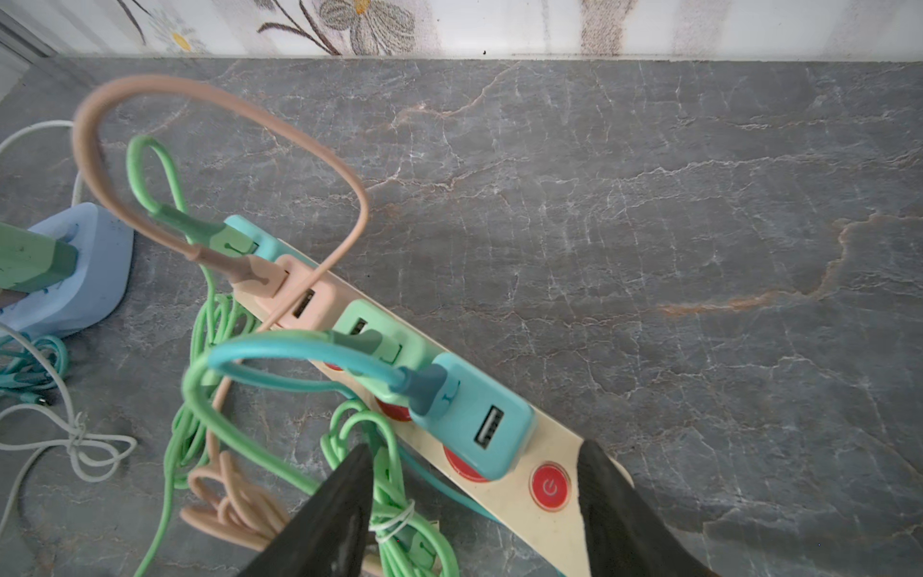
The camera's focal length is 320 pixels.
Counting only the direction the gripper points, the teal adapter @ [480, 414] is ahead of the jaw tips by 0.6 inches.
